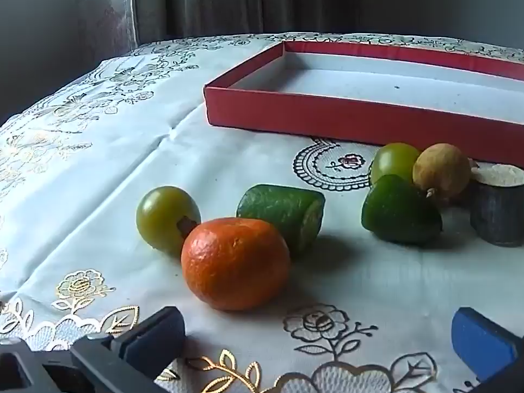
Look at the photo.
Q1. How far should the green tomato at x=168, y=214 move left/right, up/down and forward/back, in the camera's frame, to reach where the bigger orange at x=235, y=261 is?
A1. right by 4 centimetres, down by 2 centimetres and back by 4 centimetres

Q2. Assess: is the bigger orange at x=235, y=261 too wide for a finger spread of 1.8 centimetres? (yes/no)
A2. yes

